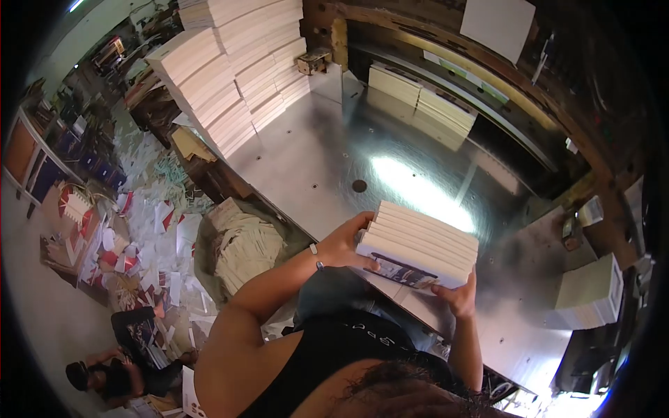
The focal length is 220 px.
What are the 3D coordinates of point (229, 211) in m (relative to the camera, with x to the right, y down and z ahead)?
(-0.454, 0.010, 0.916)

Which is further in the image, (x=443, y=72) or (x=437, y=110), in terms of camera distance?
(x=437, y=110)

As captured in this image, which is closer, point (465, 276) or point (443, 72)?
point (465, 276)

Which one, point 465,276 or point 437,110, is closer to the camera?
point 465,276

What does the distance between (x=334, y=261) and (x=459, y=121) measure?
599 mm

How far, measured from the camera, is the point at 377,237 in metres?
0.357

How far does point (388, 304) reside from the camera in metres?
0.542

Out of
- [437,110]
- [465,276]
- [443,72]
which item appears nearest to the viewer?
[465,276]

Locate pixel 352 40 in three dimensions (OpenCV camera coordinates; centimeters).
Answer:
(8.9, -63.4, 62.4)

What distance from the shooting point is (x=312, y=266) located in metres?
0.422

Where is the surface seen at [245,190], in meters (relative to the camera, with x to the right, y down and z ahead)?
(-0.385, -0.089, 0.947)

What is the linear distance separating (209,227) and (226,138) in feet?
1.474

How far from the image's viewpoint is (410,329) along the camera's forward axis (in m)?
0.490

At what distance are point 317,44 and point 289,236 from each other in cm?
70.0

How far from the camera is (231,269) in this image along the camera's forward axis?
71.5 centimetres

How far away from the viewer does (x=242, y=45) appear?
380 mm

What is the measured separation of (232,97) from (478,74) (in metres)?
0.658

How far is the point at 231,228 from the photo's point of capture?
2.972ft

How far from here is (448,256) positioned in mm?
331

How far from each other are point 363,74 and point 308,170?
0.472 meters

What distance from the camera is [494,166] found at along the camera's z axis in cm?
64.1

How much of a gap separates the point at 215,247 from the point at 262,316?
625mm

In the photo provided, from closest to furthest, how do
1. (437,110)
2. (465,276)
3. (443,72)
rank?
1. (465,276)
2. (443,72)
3. (437,110)
